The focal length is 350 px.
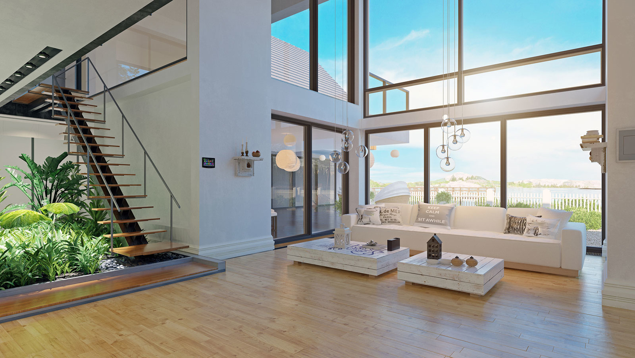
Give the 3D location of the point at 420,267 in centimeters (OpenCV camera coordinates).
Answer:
(116, 99, 397)

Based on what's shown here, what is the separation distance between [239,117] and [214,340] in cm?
383

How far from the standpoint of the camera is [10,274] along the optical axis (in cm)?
380

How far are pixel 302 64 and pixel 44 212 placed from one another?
5379 millimetres

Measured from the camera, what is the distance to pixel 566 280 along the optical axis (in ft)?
14.1

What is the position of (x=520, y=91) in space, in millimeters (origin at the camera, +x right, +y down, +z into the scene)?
(3600, -1560, 6289)

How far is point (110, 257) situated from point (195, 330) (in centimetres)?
309

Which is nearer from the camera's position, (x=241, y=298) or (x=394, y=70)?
(x=241, y=298)

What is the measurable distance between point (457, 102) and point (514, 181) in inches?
72.4

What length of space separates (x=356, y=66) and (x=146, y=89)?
465 centimetres

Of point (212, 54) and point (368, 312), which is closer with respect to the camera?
point (368, 312)

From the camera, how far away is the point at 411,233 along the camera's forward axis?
224 inches

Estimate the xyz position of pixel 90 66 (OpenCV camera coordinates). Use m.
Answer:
(-4.60, -2.28, 7.18)

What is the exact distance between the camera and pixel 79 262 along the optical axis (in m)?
4.27

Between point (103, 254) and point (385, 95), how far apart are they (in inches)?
247

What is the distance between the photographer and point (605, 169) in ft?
11.6

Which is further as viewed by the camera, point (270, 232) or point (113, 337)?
point (270, 232)

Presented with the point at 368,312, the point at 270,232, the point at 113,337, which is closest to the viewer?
the point at 113,337

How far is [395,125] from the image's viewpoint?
7793 mm

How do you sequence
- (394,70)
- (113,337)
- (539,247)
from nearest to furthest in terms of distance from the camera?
1. (113,337)
2. (539,247)
3. (394,70)

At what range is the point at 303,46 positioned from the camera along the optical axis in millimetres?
7473

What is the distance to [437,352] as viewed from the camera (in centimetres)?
246

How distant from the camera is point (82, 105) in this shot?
255 inches
